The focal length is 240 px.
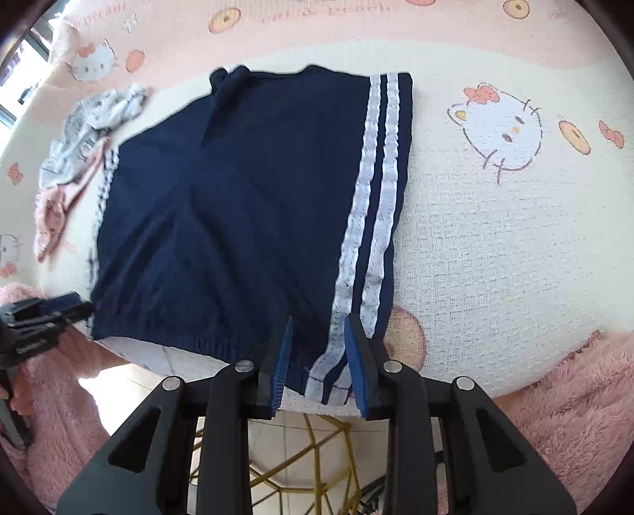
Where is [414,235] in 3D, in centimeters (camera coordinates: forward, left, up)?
(15.5, -6.6, 1.7)

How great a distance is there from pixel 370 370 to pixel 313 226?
0.105m

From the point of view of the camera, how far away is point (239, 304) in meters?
0.158

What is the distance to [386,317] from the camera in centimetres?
14.1

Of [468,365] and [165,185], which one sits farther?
[165,185]

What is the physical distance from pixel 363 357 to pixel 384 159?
140 mm

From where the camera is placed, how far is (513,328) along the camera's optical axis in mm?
124

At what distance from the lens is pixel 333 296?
0.487 feet

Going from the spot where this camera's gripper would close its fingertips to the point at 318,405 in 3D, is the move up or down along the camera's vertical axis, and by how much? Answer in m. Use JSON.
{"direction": "down", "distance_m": 0.059}

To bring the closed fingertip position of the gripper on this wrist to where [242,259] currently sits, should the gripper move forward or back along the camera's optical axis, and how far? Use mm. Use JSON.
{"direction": "forward", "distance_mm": 35}

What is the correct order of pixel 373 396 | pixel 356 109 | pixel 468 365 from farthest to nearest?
pixel 356 109 → pixel 468 365 → pixel 373 396

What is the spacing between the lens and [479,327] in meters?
0.131

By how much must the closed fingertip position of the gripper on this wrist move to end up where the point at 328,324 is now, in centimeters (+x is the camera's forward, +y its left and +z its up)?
(1.6, -0.6, -0.2)

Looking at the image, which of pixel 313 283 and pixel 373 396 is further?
pixel 313 283

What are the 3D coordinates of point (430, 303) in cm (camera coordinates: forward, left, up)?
(14.2, -7.3, -2.7)

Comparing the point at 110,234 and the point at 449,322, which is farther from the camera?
the point at 110,234

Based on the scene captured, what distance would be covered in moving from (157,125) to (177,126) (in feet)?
0.197

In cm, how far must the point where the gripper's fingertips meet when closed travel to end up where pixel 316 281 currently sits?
3.4

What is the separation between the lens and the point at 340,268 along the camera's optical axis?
0.498 ft

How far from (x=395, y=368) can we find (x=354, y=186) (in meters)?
0.124

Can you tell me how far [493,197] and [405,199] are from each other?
3.07 inches

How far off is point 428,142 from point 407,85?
6.9 centimetres

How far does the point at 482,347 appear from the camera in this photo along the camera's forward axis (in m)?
0.127

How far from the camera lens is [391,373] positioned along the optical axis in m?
0.076

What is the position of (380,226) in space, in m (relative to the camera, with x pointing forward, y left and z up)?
(0.153, -0.042, 0.022)

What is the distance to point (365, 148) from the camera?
17.0 cm

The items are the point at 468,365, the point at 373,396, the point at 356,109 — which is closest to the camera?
the point at 373,396
